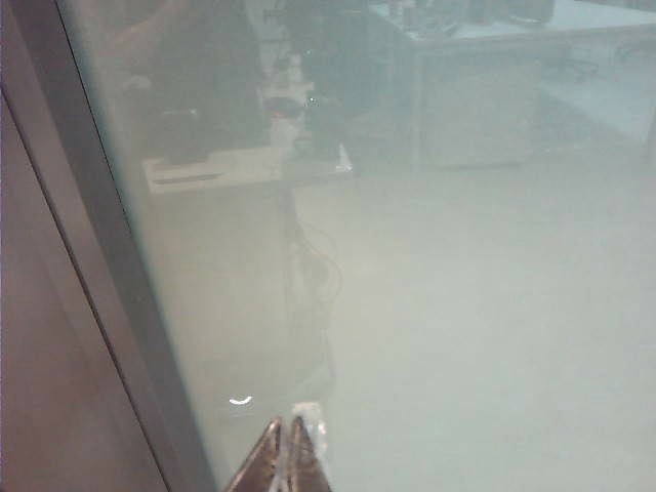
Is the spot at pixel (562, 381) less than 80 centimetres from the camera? yes
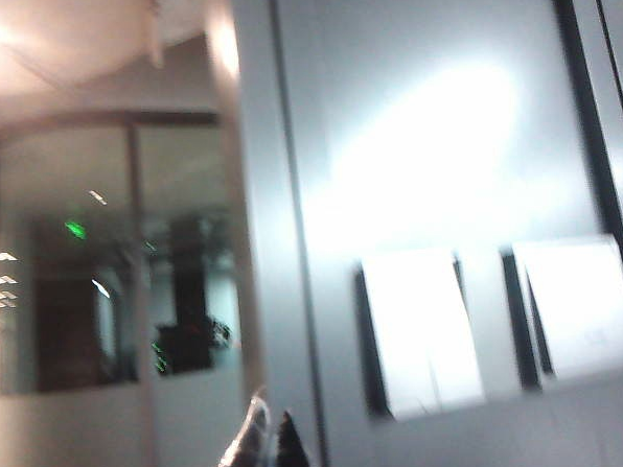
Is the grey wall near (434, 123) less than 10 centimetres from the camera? no
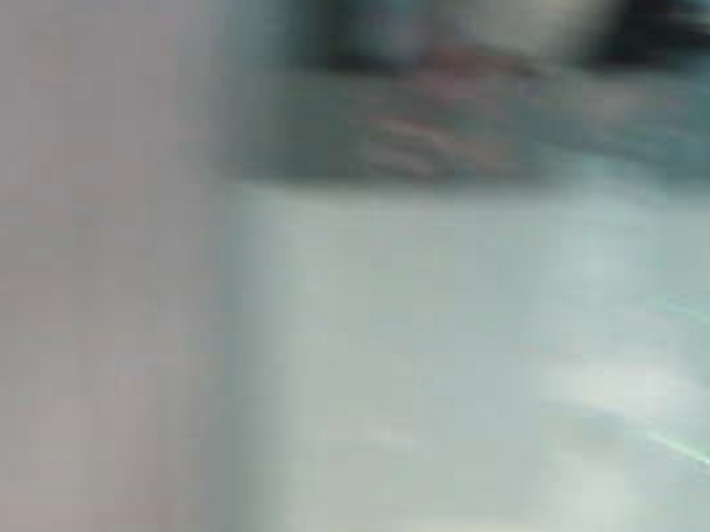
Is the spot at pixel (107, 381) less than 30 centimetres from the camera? no
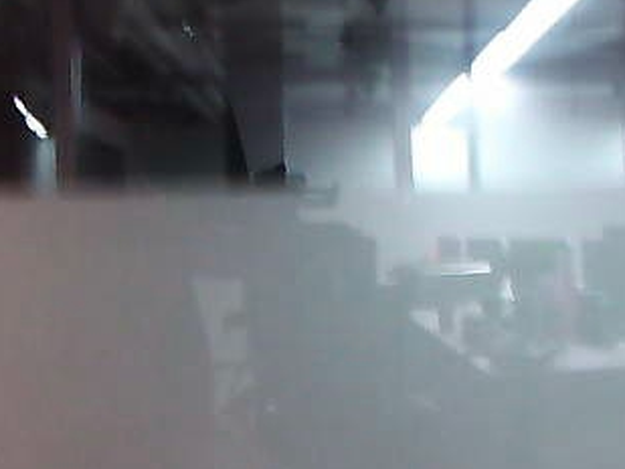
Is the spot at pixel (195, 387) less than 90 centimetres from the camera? yes
